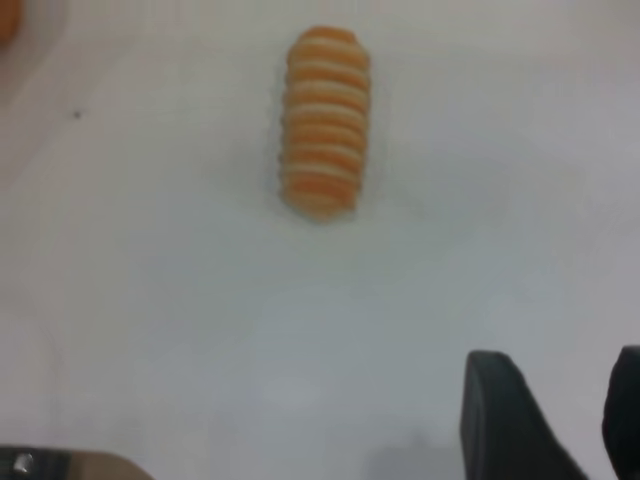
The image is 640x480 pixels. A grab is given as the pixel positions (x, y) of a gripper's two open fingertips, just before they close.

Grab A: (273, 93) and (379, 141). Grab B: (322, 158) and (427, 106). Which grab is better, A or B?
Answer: A

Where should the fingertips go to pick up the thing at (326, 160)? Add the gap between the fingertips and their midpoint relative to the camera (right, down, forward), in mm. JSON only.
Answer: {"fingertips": [[268, 123], [382, 128]], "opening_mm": 86, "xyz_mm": [7, -89, 456]}

